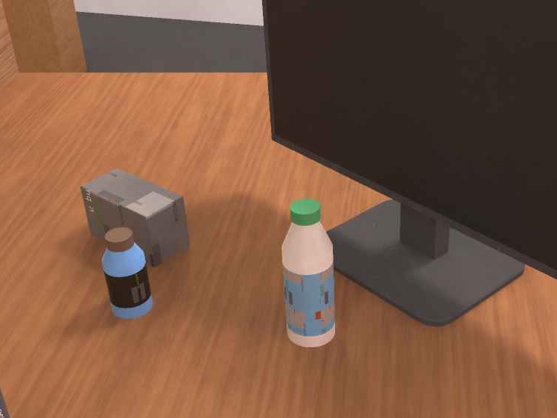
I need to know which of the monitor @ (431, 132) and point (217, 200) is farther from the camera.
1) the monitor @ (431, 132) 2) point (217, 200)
2)
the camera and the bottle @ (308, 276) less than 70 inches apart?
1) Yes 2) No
1)
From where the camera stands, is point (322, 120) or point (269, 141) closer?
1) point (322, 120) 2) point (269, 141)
1)
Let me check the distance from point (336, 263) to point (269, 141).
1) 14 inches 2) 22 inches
1)
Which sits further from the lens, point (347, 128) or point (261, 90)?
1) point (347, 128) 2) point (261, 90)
2)
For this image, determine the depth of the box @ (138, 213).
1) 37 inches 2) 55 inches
1)
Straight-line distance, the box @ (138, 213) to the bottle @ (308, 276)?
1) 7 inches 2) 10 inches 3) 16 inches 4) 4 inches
2)
